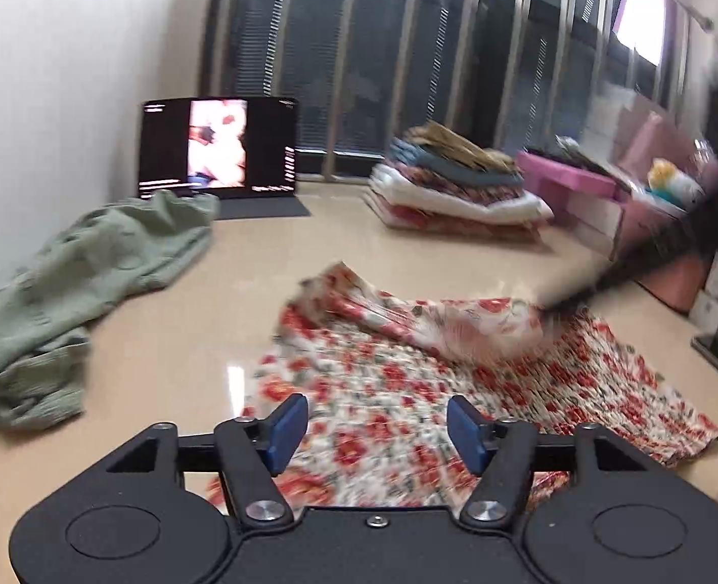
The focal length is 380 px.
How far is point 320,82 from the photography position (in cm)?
75.2

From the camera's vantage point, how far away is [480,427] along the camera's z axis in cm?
9.9

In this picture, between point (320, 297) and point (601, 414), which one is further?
point (320, 297)

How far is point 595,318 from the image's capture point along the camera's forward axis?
1.080ft

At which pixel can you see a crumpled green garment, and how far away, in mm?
(89, 280), 258 mm

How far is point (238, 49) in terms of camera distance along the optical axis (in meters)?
0.710

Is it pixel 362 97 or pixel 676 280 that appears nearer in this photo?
pixel 676 280

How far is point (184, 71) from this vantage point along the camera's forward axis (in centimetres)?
69.6

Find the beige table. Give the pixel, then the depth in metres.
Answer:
(190, 331), 0.268 metres

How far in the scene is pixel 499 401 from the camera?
22.5 cm

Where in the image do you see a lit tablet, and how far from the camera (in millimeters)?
(215, 148), 588 millimeters

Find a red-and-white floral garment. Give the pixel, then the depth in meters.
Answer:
(417, 381), 0.239 meters

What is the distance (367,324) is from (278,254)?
174mm

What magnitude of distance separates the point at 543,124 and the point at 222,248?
81.8 cm

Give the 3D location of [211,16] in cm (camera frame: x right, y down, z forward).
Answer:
(-35.1, -64.4, 65.5)

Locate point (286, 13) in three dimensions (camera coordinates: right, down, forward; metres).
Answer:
(-0.161, -0.596, 0.636)

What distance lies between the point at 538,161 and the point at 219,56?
72.4cm

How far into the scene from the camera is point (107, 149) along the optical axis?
49.2 cm

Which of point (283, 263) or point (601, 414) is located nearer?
point (601, 414)

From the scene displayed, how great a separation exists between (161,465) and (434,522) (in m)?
0.058

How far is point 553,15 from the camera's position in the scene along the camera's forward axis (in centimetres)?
69.2
